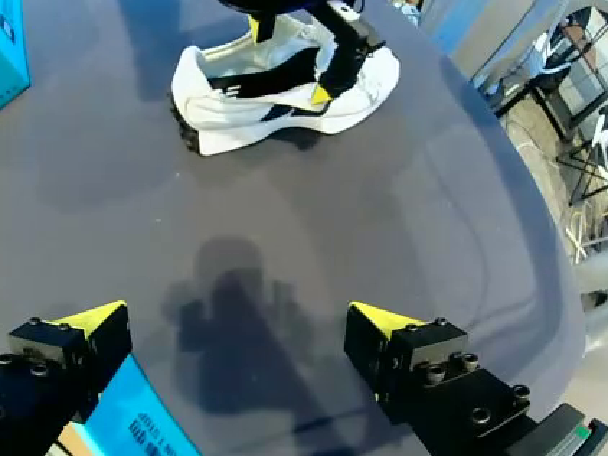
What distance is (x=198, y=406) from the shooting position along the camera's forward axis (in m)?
0.274

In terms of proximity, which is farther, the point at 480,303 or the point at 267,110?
the point at 480,303

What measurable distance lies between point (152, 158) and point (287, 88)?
0.586 ft

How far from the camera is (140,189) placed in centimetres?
30.4

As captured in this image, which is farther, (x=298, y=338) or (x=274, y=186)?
(x=274, y=186)

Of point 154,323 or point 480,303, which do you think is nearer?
point 154,323

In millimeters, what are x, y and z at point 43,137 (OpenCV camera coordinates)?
(-346, -115, 286)

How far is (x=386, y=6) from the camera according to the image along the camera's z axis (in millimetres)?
447

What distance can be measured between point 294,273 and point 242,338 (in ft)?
0.286

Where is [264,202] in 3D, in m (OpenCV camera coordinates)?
(-0.043, -0.027, 0.330)

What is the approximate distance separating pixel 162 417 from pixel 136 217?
0.222m

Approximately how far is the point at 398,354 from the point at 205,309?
256mm

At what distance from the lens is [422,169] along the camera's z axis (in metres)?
0.380

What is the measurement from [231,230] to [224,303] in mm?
78

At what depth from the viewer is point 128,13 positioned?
13.69 inches

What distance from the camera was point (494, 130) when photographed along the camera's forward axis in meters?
0.430

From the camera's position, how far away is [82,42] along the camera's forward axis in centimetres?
32.2

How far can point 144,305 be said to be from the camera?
28.3 centimetres

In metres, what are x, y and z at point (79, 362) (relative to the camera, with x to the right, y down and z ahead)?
(-0.057, 0.039, 0.060)

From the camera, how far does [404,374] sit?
7.4cm
